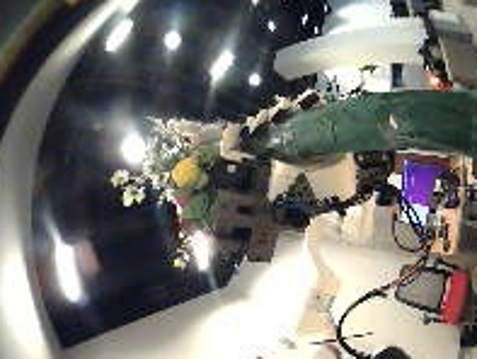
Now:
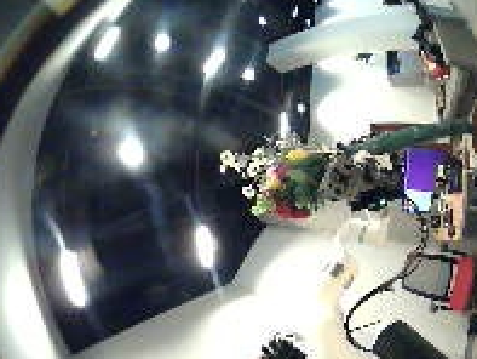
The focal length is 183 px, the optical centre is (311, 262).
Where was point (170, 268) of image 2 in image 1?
[168, 268]
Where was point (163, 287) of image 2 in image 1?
[160, 287]
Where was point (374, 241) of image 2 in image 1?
[369, 249]
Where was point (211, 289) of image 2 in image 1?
[208, 292]
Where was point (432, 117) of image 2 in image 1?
hidden
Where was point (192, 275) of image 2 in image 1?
[189, 277]
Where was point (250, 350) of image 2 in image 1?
[243, 354]
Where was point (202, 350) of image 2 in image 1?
[195, 353]
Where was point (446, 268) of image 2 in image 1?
[440, 281]
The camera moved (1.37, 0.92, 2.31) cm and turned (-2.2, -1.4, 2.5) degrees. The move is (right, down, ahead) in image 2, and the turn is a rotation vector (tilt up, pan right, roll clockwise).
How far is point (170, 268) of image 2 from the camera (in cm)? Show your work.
Same point in image 1: (168, 268)
Lens distortion: too large to triangulate
Depth by eye ≈ 210.7 cm
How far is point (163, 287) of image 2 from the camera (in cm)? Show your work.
Same point in image 1: (160, 287)
Lens distortion: too large to triangulate
Depth by eye ≈ 203.5 cm
